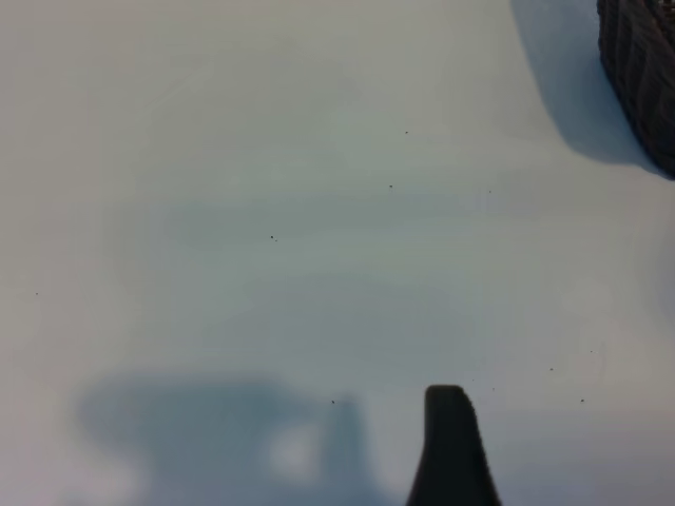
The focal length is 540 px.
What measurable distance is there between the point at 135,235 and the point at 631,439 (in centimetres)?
28.4

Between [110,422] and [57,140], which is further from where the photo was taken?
[57,140]

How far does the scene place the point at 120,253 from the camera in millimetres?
317

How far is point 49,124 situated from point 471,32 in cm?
30.2

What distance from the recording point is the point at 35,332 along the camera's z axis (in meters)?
0.29

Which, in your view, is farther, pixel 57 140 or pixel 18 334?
pixel 57 140

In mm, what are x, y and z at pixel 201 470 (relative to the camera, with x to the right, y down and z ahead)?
(-67, 109, 259)

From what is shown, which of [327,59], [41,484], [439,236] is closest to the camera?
[41,484]

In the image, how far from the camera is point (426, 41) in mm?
398

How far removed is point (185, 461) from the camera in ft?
0.86

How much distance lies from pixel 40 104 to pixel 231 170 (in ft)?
0.48

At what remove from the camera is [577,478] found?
0.25 meters

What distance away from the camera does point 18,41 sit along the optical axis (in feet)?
1.33

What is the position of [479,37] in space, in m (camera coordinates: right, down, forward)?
(0.098, -0.147, 0.399)

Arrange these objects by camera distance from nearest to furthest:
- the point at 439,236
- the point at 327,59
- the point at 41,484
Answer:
1. the point at 41,484
2. the point at 439,236
3. the point at 327,59

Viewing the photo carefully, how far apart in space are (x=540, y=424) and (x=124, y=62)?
14.01 inches

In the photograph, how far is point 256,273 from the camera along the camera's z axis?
0.31 metres

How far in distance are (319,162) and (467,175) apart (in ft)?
0.31

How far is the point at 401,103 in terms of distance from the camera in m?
0.37

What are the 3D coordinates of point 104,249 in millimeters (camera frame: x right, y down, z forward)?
(-139, 6, 318)

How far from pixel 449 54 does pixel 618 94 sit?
11.6 centimetres

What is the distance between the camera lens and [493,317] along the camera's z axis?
0.961ft

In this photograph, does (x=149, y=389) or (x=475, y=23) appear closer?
(x=149, y=389)
